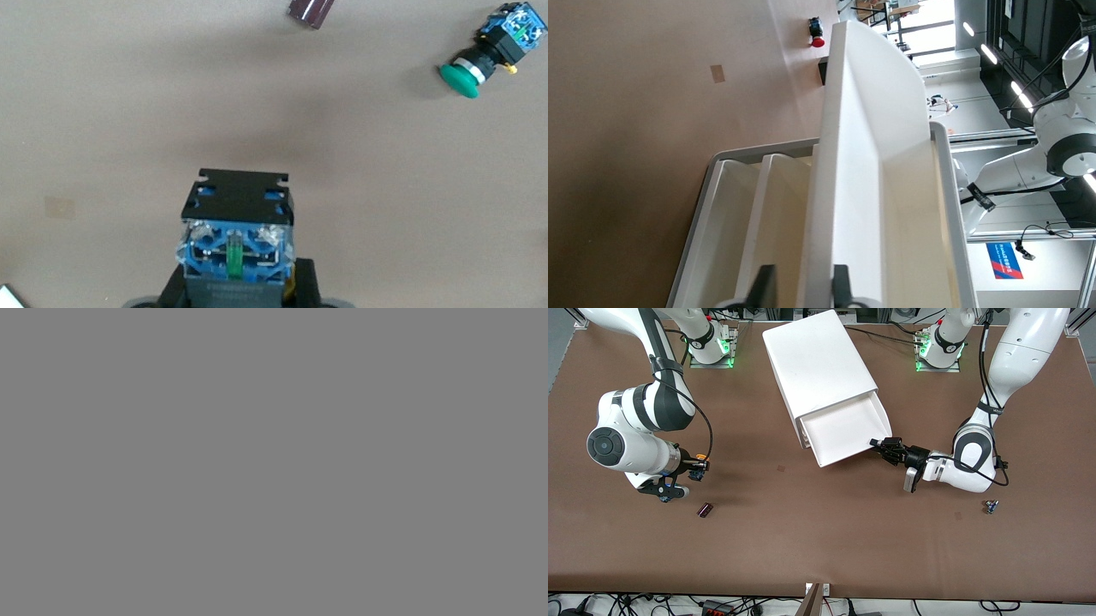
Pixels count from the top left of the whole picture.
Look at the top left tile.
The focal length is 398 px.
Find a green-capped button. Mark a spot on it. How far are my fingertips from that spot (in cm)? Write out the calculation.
Where the fingertips would meet: at (248, 281), depth ≈ 16.4 cm
Green-capped button: at (487, 54), depth ≈ 32.0 cm
Forward = object depth − fingertip depth = 32.0 − 16.4 = 15.6 cm
Right of the fingertips ≈ 18.4 cm
Down from the fingertips ≈ -12.6 cm
Straight-line distance = √(forward² + right² + down²) = √(15.6² + 18.4² + (-12.6)²) = 27.2 cm
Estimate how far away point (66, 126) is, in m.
0.364
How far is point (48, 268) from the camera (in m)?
0.415
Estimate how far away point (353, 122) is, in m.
0.362
